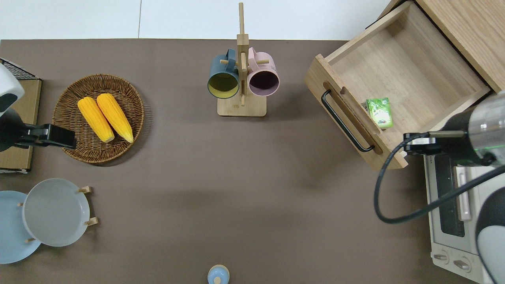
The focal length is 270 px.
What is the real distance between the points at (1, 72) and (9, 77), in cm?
1.1
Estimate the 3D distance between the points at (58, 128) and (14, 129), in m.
0.057
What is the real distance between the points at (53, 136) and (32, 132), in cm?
3.1
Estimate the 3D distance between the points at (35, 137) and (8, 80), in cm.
11.6
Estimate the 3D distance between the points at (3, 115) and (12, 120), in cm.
1.6
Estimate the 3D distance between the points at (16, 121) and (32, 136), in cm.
3.4
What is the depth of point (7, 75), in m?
0.355
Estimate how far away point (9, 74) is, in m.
0.359
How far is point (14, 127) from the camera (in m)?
0.402
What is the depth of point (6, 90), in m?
0.348
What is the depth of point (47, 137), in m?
0.431
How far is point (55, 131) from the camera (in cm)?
44.2
